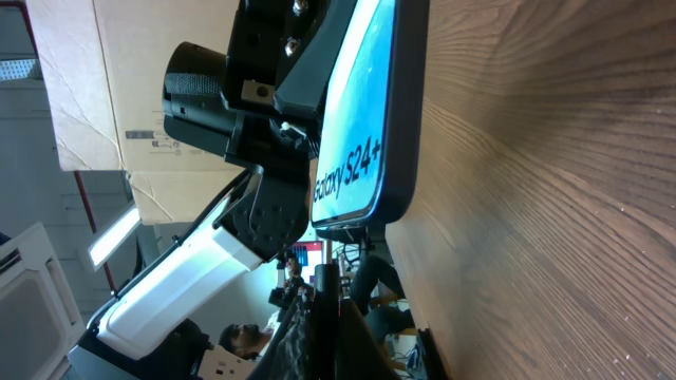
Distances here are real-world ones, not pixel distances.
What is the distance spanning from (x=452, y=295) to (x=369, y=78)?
43.9cm

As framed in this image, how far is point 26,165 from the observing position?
10.032 ft

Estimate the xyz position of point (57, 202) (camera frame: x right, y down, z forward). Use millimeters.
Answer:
(-2661, 130, 3257)

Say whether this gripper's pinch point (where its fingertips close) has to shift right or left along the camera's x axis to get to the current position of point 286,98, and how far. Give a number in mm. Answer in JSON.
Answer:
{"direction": "left", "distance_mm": 21}

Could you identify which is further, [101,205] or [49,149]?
[101,205]

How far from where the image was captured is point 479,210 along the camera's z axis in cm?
38.1

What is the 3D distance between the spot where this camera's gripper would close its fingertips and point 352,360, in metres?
0.035

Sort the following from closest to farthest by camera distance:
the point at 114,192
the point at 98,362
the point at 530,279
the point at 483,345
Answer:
the point at 530,279, the point at 98,362, the point at 483,345, the point at 114,192

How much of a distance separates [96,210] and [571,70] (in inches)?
162.98

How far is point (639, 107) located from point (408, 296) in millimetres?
561

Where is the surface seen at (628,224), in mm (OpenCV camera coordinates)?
(172, 21, 198)

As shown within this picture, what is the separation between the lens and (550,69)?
26.2cm

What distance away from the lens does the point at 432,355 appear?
52.4cm

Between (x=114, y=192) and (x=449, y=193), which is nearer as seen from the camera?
(x=449, y=193)

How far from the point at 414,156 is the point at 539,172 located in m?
0.260

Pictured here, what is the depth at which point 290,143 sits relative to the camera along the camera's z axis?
0.810 ft

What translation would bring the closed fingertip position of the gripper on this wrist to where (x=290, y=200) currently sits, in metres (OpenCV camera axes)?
(-0.033, -0.026, 0.166)

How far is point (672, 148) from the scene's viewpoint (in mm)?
174

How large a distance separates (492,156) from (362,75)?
30.4cm

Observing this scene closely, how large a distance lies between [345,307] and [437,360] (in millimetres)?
510

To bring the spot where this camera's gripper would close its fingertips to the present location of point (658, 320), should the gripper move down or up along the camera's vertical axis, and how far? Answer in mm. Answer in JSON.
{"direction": "down", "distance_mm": 36}

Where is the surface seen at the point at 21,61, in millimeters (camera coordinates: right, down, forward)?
(-2592, -1051, 2814)

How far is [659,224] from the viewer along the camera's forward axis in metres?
0.180

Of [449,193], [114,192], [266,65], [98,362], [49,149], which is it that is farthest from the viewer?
[114,192]

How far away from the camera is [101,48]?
30.07 inches

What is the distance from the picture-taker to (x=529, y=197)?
29.0 centimetres
